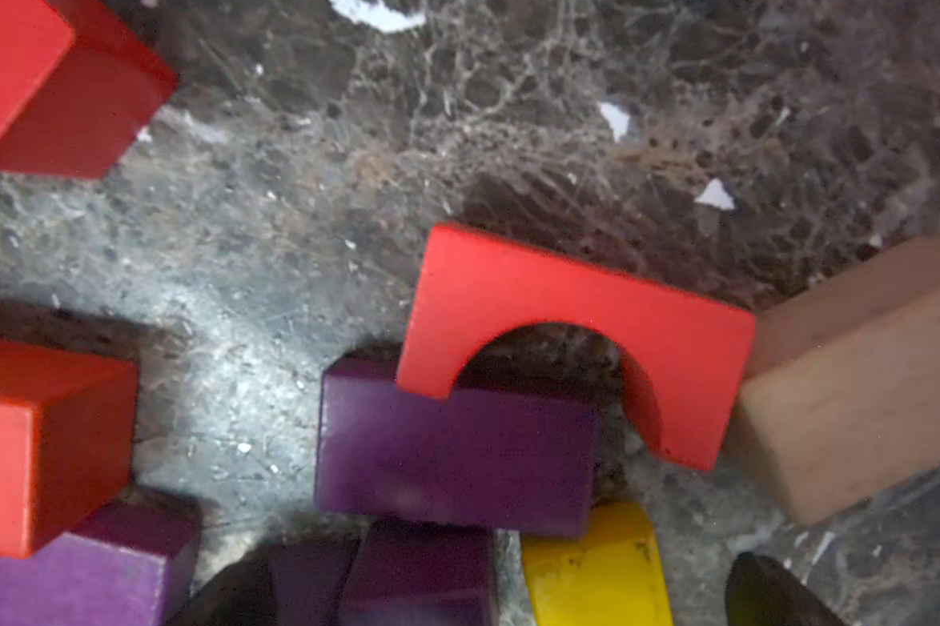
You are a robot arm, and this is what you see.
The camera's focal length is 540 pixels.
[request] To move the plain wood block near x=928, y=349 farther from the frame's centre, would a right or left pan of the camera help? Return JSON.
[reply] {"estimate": "left"}
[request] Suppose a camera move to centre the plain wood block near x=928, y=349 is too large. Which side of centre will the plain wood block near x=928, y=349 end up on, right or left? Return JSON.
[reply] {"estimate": "left"}
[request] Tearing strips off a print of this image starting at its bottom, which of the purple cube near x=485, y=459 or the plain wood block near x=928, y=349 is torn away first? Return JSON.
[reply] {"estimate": "the purple cube"}
